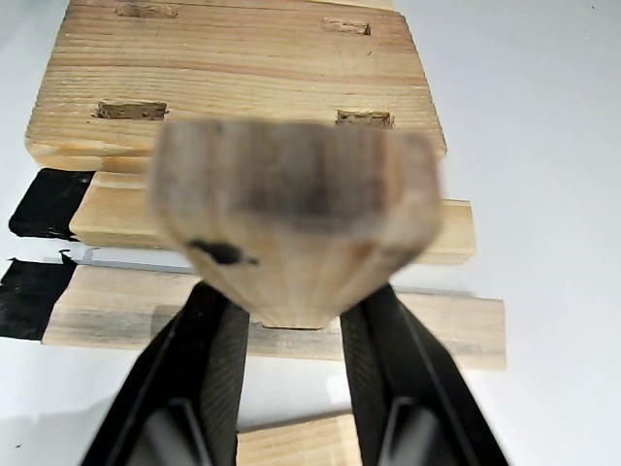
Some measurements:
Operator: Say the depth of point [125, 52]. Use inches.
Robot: Roughly 6.5 in
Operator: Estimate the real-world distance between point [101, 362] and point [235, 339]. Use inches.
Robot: Roughly 3.8 in
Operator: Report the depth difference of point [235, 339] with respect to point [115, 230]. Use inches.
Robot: Roughly -2.4 in
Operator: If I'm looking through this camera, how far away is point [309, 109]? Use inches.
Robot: Roughly 6.5 in
